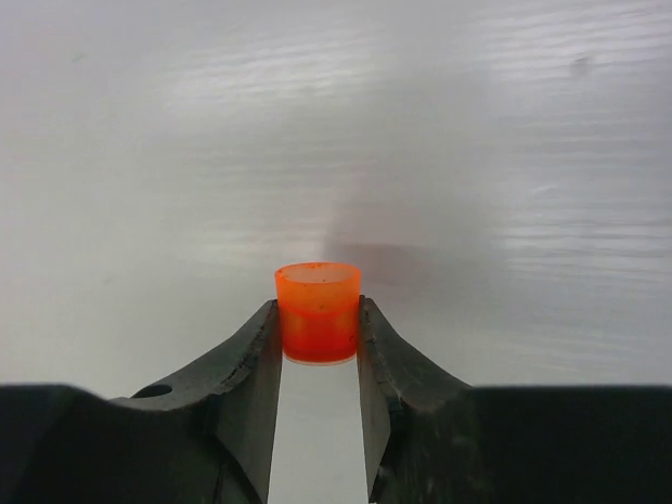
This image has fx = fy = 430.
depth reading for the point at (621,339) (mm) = 157
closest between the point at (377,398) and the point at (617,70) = point at (377,398)
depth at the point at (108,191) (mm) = 193
